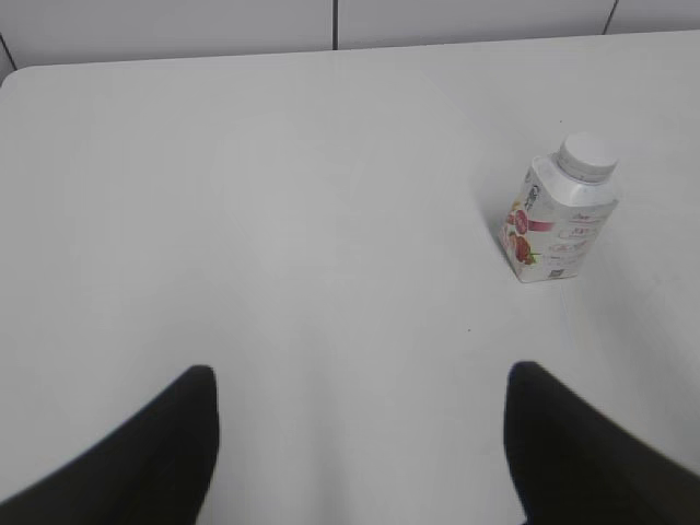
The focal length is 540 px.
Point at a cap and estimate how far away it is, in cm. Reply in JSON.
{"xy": [587, 156], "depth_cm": 26.4}
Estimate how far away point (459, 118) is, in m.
0.422
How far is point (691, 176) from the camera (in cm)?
40.0
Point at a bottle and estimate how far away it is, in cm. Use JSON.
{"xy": [558, 222], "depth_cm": 27.5}
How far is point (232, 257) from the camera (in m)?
0.327
